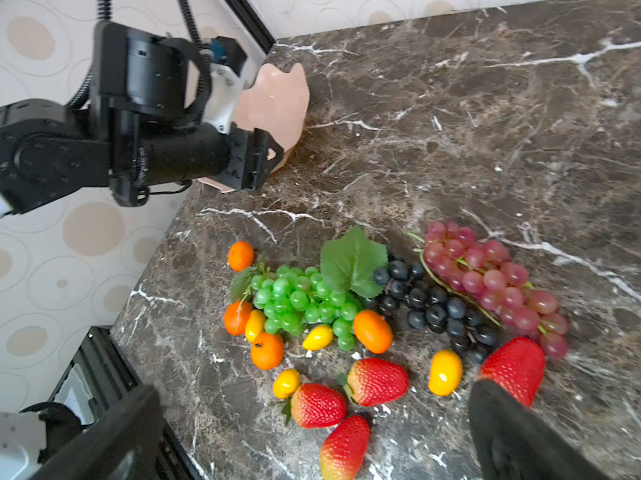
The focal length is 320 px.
Question: How far does the hand have to reach forward to get level with the fruits near (x=302, y=299)? Reply in plain English.
Answer: 8.9 inches ahead.

Question: The fruits near (x=302, y=299), relative to the gripper: left side or right side? Reply in plain English.
Answer: Left, no doubt.

